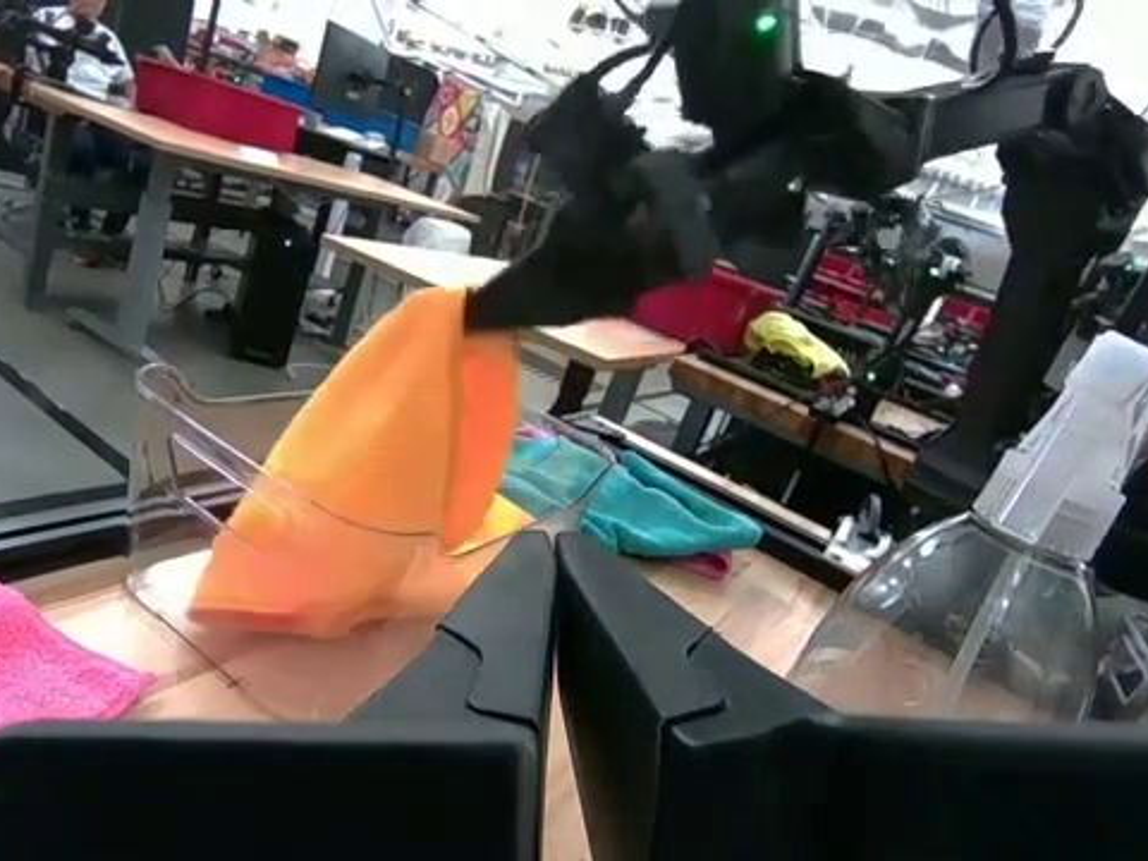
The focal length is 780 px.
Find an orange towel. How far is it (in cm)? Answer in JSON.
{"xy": [369, 503], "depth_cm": 36.1}
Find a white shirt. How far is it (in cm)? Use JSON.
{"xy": [96, 75], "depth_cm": 304.4}
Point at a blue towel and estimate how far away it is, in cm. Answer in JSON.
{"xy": [656, 517], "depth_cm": 65.1}
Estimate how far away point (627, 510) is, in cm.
65.1
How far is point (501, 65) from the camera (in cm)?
438.6
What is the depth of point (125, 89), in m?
3.071
